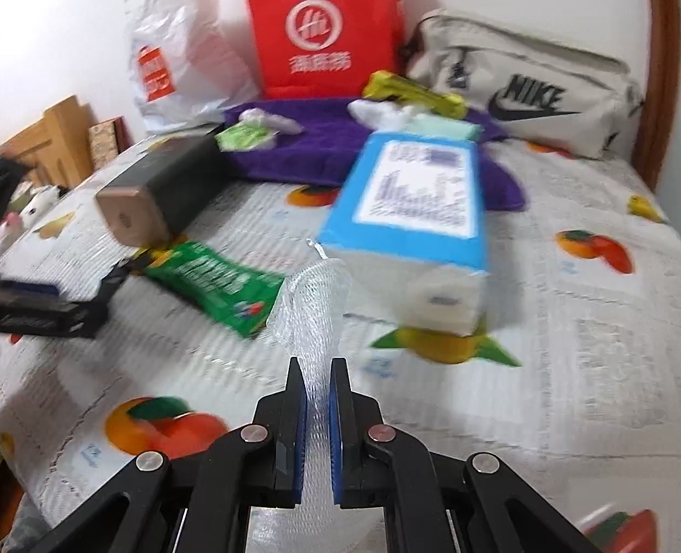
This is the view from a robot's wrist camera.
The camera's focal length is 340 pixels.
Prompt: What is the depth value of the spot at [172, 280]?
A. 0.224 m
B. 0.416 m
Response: A.

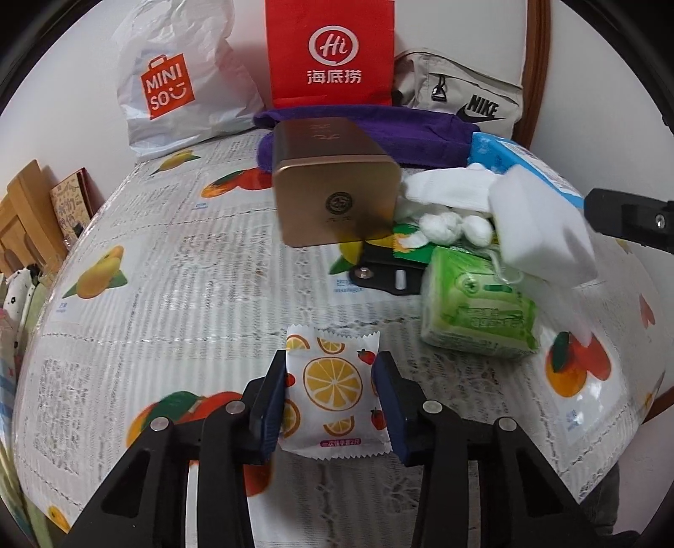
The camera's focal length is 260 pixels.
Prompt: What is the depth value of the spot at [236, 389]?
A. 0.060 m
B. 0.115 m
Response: B.

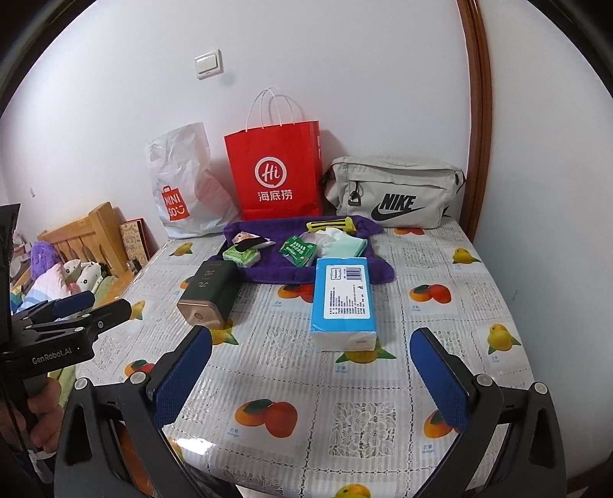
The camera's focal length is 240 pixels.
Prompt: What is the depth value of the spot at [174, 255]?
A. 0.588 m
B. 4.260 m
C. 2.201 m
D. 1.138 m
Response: A.

